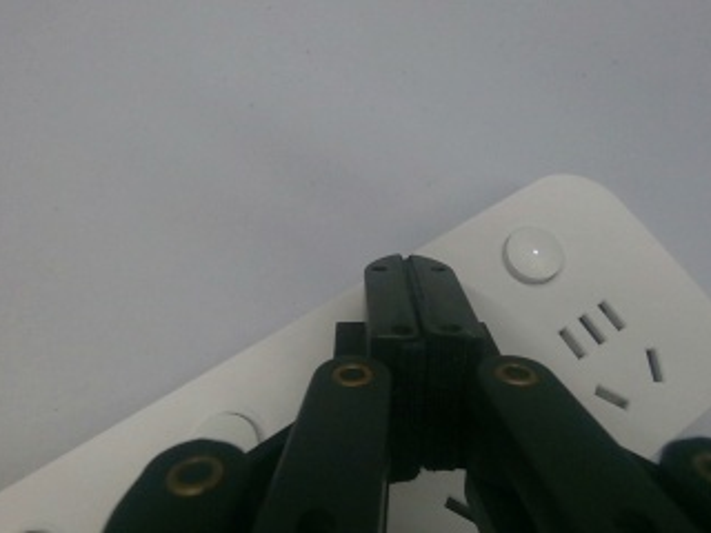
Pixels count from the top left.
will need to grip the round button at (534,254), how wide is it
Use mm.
Approximately 15 millimetres

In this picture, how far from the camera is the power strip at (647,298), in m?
Approximately 0.114 metres

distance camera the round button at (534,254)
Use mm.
Approximately 116 millimetres

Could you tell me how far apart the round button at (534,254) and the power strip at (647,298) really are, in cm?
Approximately 2.8 centimetres

